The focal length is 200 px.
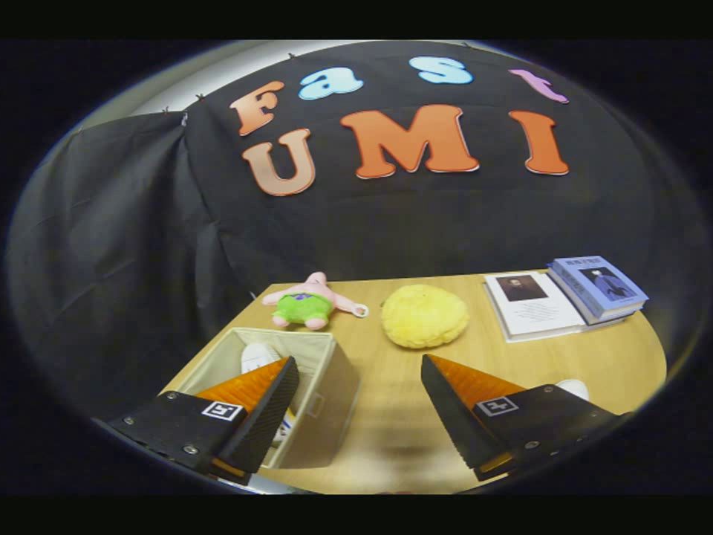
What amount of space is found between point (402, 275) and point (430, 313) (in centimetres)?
29.8

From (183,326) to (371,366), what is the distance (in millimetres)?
732

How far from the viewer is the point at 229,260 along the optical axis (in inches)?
28.08

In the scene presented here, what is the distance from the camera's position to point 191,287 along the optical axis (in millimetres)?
597

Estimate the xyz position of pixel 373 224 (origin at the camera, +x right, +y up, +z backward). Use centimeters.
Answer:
(4.8, 12.1, -55.5)

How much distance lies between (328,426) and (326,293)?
11.03 inches

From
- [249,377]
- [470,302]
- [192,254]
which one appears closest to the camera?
[249,377]

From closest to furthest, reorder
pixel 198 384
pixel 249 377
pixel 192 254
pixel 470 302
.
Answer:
pixel 249 377 → pixel 198 384 → pixel 470 302 → pixel 192 254

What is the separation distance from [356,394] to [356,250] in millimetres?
411

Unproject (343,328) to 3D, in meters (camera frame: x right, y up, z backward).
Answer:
(-0.028, -0.135, -0.422)

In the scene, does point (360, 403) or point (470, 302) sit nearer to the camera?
point (360, 403)

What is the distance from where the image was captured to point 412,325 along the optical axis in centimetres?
30.7

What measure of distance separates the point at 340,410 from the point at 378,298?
0.31 m

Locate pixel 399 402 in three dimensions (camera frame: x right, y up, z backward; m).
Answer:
(0.070, -0.205, -0.256)

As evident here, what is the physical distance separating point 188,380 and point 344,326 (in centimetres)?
32.5

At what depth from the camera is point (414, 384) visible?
11.03 inches

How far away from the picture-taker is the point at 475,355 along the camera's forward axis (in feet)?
0.98

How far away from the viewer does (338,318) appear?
0.45m

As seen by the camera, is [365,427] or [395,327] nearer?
[365,427]

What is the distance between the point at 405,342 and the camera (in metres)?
0.32

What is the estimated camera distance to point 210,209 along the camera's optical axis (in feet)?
2.04

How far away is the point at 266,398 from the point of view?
82mm
